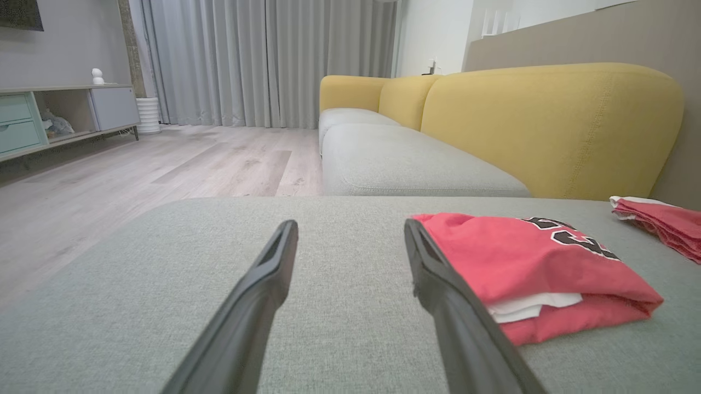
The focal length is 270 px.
> Which sits further from the lens, the surface at column 634, row 309 or the surface at column 623, row 226? Tell me briefly.
The more distant is the surface at column 623, row 226.
> how far apart the surface at column 634, row 309 and the surface at column 623, row 226
Round it. Tell me briefly.
Best guess: 0.26 m.
> Pick the farther one: the surface at column 253, row 137 or the surface at column 107, row 303. Tell me briefly.
The surface at column 253, row 137 lies farther out.
> Can you tell how far the surface at column 471, row 35 is from the camera? Round it. Tell me briefly.
Around 1.66 m.
